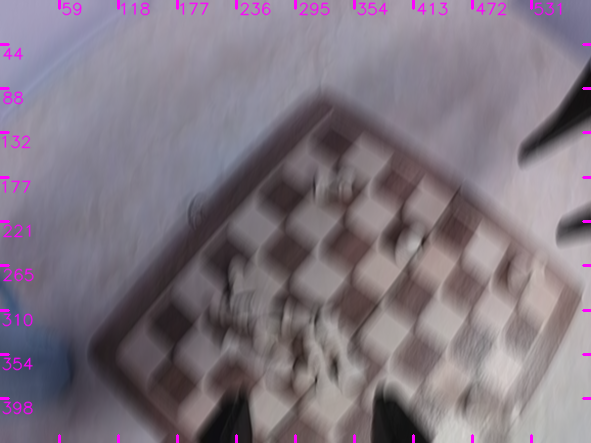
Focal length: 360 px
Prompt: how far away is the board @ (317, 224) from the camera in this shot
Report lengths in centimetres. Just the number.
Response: 25.8

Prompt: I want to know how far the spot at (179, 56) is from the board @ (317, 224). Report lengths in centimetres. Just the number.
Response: 25.0

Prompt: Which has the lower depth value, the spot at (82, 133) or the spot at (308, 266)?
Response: spot at (308, 266)

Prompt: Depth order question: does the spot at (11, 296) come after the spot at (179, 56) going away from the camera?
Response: no

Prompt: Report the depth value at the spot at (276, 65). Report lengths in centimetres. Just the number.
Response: 34.2

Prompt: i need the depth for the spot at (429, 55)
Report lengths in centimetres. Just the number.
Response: 34.4

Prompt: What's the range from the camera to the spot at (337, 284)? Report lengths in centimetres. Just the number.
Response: 24.3

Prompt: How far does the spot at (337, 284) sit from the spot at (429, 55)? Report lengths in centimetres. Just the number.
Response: 27.0

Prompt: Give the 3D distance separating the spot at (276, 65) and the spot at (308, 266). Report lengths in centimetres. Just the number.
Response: 21.2

